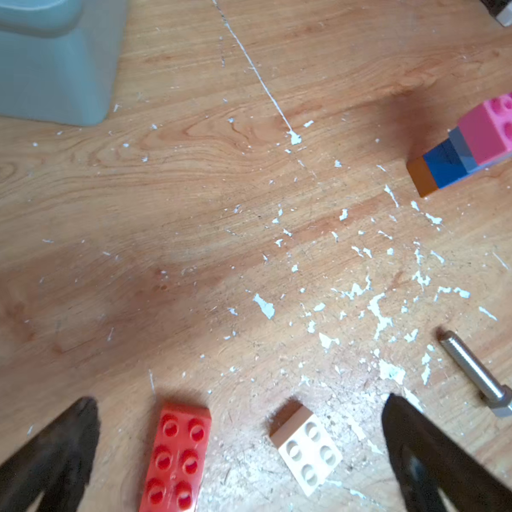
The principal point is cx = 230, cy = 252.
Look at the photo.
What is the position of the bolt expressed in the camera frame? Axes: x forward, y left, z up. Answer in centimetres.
(21.8, -20.3, -10.9)
